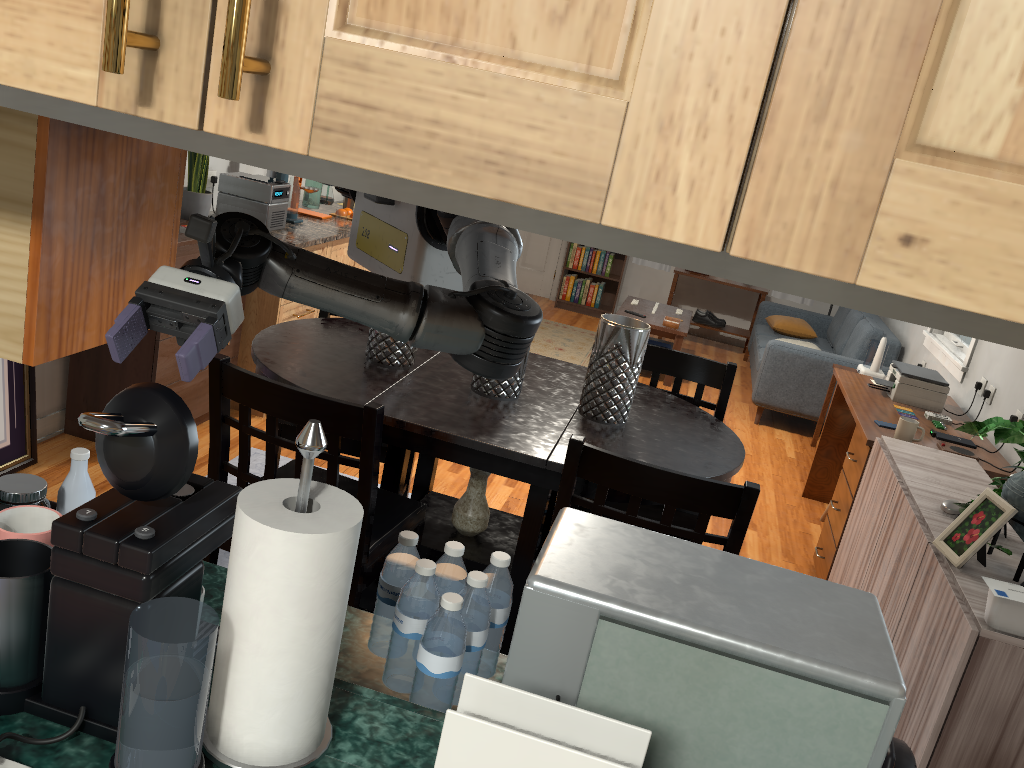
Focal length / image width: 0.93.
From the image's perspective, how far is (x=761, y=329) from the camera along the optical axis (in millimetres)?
7857

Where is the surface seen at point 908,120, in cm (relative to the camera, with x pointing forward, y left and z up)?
(50.3, -20.8, 13.8)

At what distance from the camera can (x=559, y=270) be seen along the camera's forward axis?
9.320 m

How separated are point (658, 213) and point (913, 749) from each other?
96.75 inches

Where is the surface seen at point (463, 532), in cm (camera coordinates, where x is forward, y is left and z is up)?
(307.9, 15.6, -47.6)

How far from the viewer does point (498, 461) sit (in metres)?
2.533

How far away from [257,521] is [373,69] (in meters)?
0.543

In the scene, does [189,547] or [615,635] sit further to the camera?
[615,635]

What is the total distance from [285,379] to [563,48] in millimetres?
2232

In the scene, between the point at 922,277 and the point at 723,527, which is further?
the point at 723,527

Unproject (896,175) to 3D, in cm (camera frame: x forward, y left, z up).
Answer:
(50.9, -20.4, 11.1)

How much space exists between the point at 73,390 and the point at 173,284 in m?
3.491

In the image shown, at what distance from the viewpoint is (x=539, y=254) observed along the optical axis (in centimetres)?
934.6

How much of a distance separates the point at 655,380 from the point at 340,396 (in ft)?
4.394

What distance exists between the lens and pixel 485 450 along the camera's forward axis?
8.242ft

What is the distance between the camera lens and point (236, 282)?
105.7 cm

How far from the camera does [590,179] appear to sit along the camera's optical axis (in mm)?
544

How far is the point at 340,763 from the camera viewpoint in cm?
107.6

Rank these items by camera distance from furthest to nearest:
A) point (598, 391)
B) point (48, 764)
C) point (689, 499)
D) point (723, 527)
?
point (723, 527), point (598, 391), point (689, 499), point (48, 764)

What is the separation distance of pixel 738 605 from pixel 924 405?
386.2 centimetres

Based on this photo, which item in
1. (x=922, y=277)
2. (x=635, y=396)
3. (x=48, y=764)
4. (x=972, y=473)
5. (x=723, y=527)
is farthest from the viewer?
(x=723, y=527)

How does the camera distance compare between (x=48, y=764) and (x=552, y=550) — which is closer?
(x=48, y=764)

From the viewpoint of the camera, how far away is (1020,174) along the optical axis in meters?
0.499
